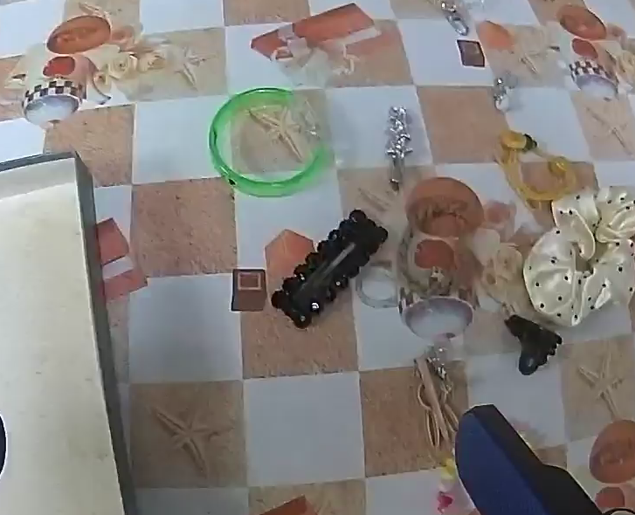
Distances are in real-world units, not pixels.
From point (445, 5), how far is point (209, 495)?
0.394m

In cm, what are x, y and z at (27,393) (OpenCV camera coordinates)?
(-16.9, 8.2, 27.8)

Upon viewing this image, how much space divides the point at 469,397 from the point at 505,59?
0.254 metres

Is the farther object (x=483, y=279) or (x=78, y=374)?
(x=483, y=279)

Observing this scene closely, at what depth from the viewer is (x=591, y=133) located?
37.2 cm

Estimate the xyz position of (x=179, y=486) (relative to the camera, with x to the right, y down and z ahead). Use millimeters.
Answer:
(-74, 130, 277)

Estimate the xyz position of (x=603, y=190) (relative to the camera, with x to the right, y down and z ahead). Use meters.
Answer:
(0.194, -0.043, 0.325)

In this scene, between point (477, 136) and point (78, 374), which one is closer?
point (78, 374)

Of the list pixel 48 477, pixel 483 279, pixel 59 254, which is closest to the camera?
pixel 48 477

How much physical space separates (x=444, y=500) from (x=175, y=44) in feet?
1.169

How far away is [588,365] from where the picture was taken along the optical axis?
318mm

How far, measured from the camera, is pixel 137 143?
0.339 m

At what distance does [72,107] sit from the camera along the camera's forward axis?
1.130 feet

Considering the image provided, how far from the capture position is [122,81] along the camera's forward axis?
1.159 ft

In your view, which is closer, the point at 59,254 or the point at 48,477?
the point at 48,477

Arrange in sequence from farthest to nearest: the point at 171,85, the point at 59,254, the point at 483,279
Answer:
the point at 171,85
the point at 483,279
the point at 59,254

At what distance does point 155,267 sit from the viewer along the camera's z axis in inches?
12.38

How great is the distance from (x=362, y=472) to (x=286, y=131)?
21.9cm

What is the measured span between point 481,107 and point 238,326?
0.757ft

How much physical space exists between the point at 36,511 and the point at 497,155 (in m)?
0.374

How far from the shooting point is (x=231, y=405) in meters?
0.294

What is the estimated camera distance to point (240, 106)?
353mm

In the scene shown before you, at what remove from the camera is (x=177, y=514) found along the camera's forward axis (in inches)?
10.70
